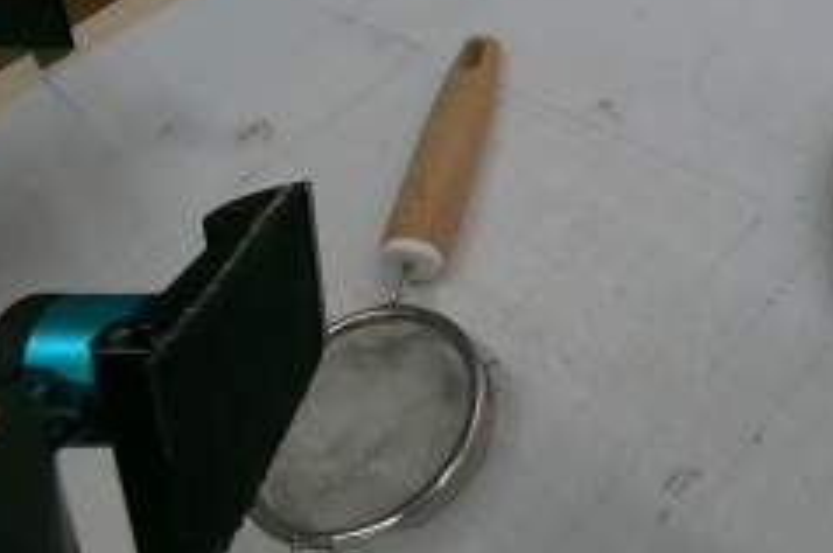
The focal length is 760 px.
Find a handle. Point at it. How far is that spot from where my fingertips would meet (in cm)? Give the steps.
Where the fingertips would meet: pixel (587, 239), depth: about 11.2 cm
Handle: pixel (449, 148), depth: about 27.0 cm
Forward = object depth - fingertip depth = 27.0 - 11.2 = 15.8 cm
Right of the fingertips: about -3.6 cm
Down from the fingertips: about -2.3 cm
Straight-line distance = sqrt(forward^2 + right^2 + down^2) = sqrt(15.8^2 + (-3.6)^2 + (-2.3)^2) = 16.4 cm
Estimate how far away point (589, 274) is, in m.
0.24
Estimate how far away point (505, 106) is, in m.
0.30
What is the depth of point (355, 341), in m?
0.24
